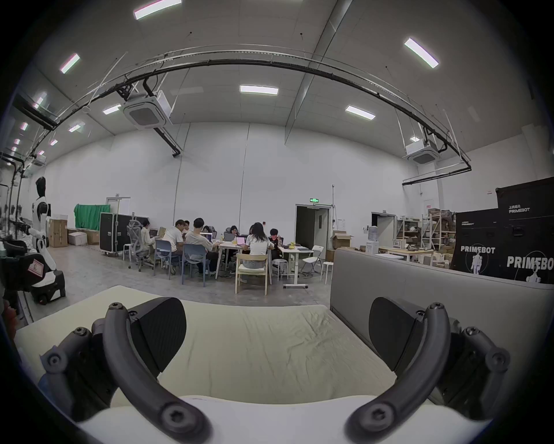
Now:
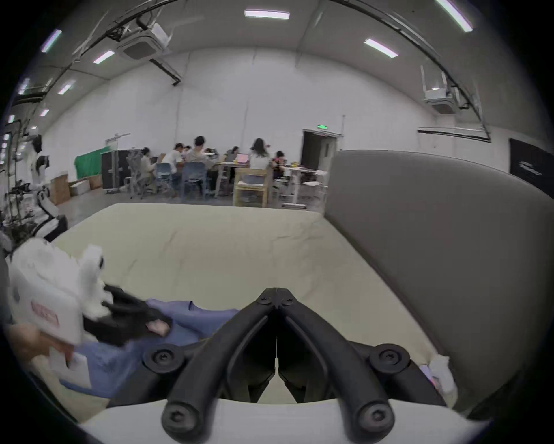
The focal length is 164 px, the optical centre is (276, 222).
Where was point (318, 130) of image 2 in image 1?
[311, 204]
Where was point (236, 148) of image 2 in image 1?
[234, 228]
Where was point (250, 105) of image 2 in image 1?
[246, 183]
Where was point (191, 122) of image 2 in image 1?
[190, 196]
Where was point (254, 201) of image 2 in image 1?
[255, 283]
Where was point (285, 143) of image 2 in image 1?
[280, 219]
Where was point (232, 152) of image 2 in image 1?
[230, 231]
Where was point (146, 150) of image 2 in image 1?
[146, 222]
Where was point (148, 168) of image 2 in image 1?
[147, 241]
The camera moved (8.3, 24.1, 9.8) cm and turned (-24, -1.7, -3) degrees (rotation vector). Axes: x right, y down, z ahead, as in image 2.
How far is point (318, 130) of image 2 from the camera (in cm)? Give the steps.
Match in image 1: (311, 204)
Lens distortion: too large to triangulate
Depth ≈ 543.1 cm
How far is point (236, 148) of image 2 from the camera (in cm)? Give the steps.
Match in image 1: (234, 228)
Lens distortion: too large to triangulate
Depth ≈ 439.3 cm
